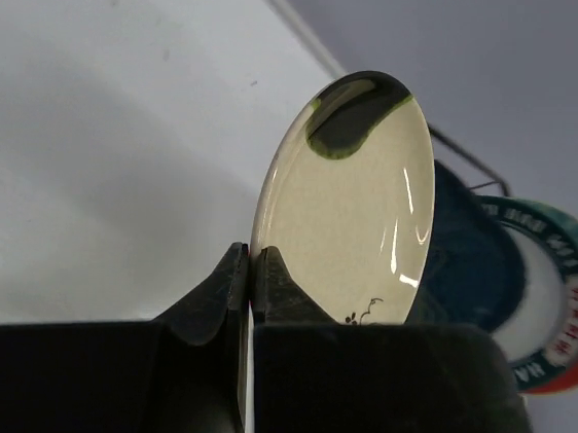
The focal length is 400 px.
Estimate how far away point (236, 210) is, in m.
0.329
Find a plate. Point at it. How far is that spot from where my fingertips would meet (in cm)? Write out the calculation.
Where the fingertips would meet: pixel (256, 252), depth: about 14.9 cm
Plate: pixel (544, 338), depth: about 37.9 cm
Forward = object depth - fingertip depth = 37.9 - 14.9 = 23.0 cm
Right of the fingertips: about 26.5 cm
Down from the fingertips: about 10.8 cm
Total distance = sqrt(forward^2 + right^2 + down^2) = sqrt(23.0^2 + 26.5^2 + 10.8^2) = 36.7 cm
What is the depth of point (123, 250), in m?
0.262
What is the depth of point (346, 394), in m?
0.030
